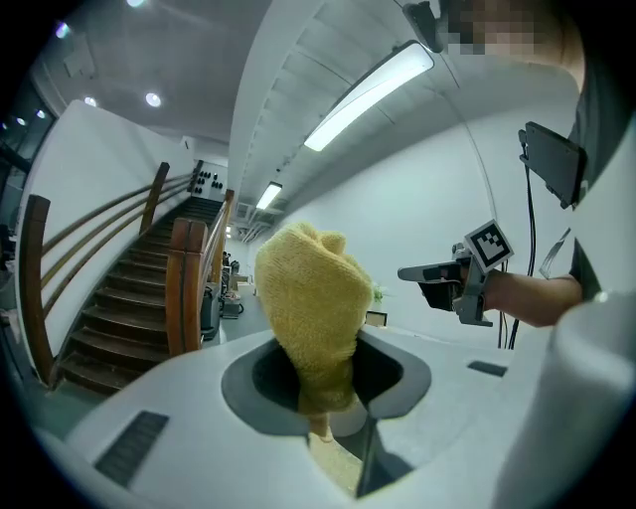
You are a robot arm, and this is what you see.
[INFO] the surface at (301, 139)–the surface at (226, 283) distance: 11 feet
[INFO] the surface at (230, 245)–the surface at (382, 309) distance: 18 feet
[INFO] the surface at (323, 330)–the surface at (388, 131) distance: 6 feet
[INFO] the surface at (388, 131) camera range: 4 feet
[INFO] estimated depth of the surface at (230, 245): 16 feet
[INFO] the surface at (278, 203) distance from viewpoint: 11 feet
